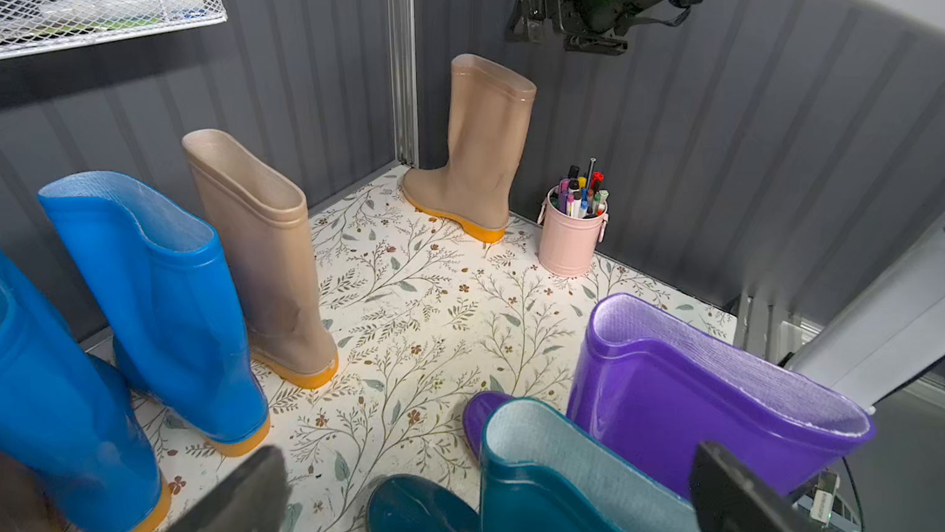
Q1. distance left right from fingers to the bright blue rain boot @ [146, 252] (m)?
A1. The left-right offset of the bright blue rain boot @ [146, 252] with respect to the end effector is 0.257 m to the left.

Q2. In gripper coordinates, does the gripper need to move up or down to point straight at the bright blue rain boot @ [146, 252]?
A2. For pointing at the bright blue rain boot @ [146, 252], the required vertical shift in the gripper's frame is down.

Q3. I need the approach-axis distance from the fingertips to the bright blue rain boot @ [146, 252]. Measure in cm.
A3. To be level with the bright blue rain boot @ [146, 252], the gripper must still advance 21.0 cm.

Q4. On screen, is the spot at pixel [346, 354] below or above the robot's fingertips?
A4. The spot at pixel [346, 354] appears above the robot's fingertips in the picture.

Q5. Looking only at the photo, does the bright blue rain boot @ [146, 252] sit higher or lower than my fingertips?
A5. The bright blue rain boot @ [146, 252] is higher in the photo.

